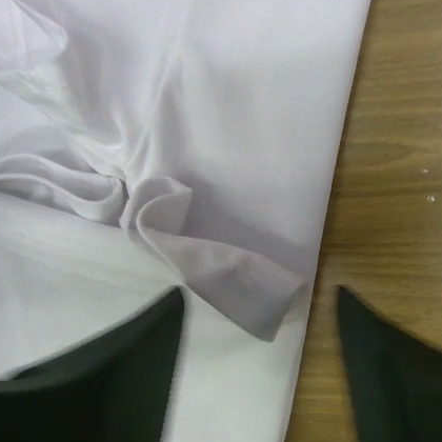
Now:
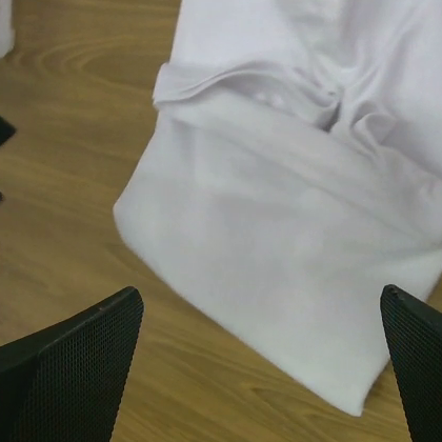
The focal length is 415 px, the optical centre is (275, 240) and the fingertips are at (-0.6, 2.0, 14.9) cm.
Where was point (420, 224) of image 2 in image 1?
[242, 318]
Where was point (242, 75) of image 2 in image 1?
[1, 178]
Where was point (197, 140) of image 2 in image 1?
out of view
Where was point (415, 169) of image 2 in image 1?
[220, 254]
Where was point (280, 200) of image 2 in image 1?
[98, 313]
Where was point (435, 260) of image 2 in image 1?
[286, 334]
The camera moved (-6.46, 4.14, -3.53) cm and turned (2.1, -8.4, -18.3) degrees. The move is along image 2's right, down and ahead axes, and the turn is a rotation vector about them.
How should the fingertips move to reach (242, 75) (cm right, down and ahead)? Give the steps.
Same point in image 1: (1, 178)
Lens distortion: small
Corrected for the turn = (1, 178) rotated by (-2.1, 8.4, 18.3) degrees = (109, 130)
Parallax in x = 109 − 242 = -133 px
Pixels from centre = 109 − 275 = -166 px
Depth = (focal length × move right − pixels from centre × move ahead) ÷ parallax = (415 × (-6.46) − (-166) × (-3.53)) ÷ (-133) = (-2680.9 − 585.98) ÷ (-133) = -3266.88 ÷ (-133) = 24.6 cm
Right of the camera = (x − centre x) × depth ÷ focal length = (242 − 275) × 24.6 ÷ 415 = -2.0 cm
Down from the camera = (y − centre y) × depth ÷ focal length = (75 − 240) × 24.6 ÷ 415 = -9.8 cm
Offset = (right, down, depth) − fingertips = (-2.0, -9.8, 24.6) − (-0.6, 2.0, 14.9) = (-1.4, -11.8, 9.7) cm
Between the fingers? no
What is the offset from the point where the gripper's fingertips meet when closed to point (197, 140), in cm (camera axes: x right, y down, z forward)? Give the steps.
Same point in image 1: out of view, so can't triangulate
Estimated depth ≈ 27.1 cm
Right of the camera = (x − centre x) × depth ÷ focal length = (197 − 275) × 27.1 ÷ 415 = -5.1 cm
Down from the camera = (y − centre y) × depth ÷ focal length = (140 − 240) × 27.1 ÷ 415 = -6.5 cm
Offset = (right, down, depth) − fingertips = (-5.1, -6.5, 27.1) − (-0.6, 2.0, 14.9) = (-4.5, -8.5, 12.2) cm
Between the fingers? no
